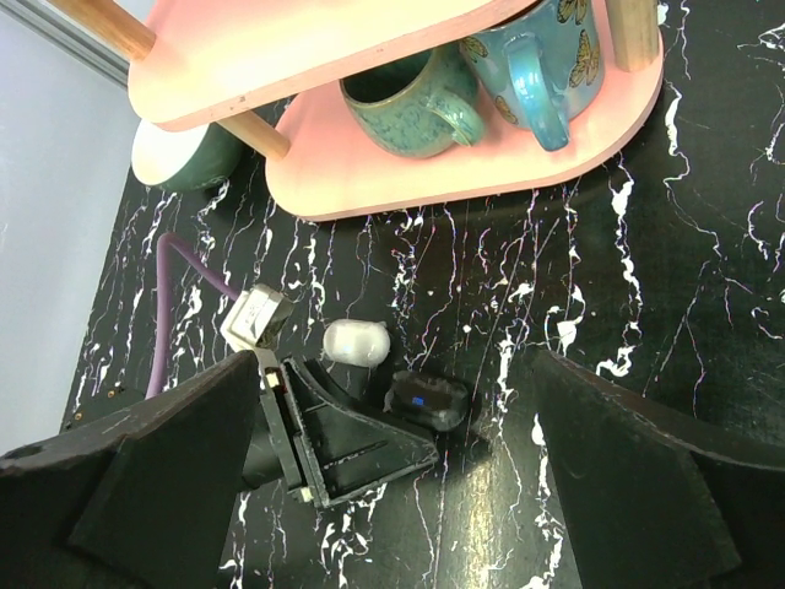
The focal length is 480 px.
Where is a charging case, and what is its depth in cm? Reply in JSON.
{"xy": [357, 342], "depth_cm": 42.3}
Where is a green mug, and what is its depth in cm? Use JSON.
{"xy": [411, 108], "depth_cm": 35.7}
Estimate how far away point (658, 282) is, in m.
0.336
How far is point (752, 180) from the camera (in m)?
0.323
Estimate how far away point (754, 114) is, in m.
0.333
